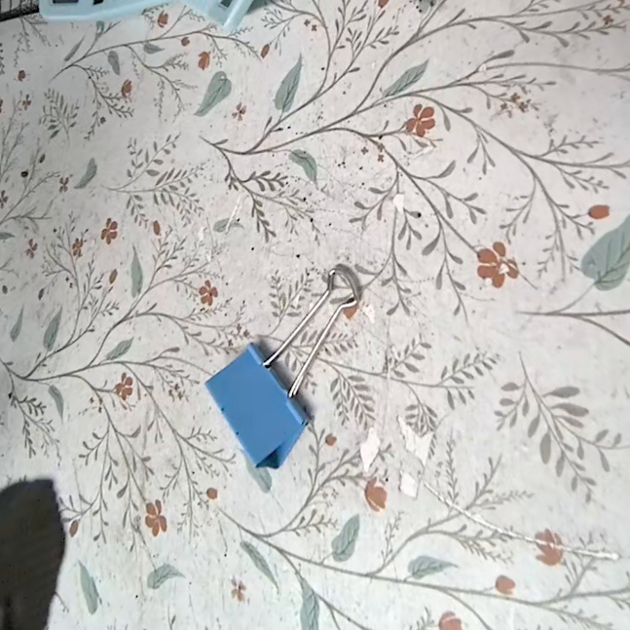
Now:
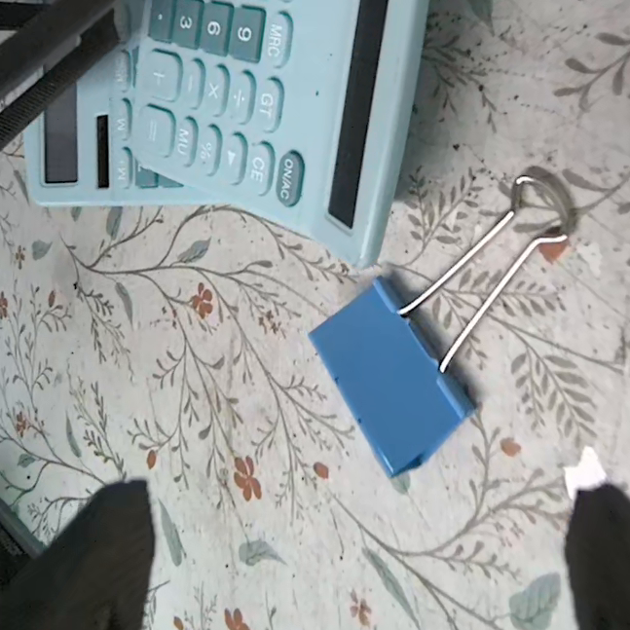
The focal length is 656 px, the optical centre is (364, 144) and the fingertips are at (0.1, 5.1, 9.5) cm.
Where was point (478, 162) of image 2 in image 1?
[310, 264]
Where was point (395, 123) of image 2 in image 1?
[262, 243]
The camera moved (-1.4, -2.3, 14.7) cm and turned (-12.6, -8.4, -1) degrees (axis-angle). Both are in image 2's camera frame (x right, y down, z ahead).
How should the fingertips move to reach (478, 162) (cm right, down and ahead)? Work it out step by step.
In image 1: (310, 264)
Lens distortion: small
Corrected for the turn = (310, 264) rotated by (12.6, 8.4, 1) degrees = (406, 118)
Parallax in x = 406 - 478 = -72 px
Pixels from centre = 406 - 364 = 42 px
Depth = (focal length * move right - pixels from centre * move ahead) / parallax = (656 * (-1.4) - 42 * 14.7) / (-72) = (-918.4 - 617.4) / (-72) = -1535.8 / (-72) = 21.3 cm
Right of the camera = (x - centre x) * depth / focal length = (478 - 364) * 21.3 / 656 = 3.7 cm
Down from the camera = (y - centre y) * depth / focal length = (162 - 144) * 21.3 / 656 = 0.6 cm
Offset = (right, down, depth) - fingertips = (3.7, 0.6, 21.3) - (0.1, 5.1, 9.5) = (3.6, -4.5, 11.8) cm
Between the fingers? no
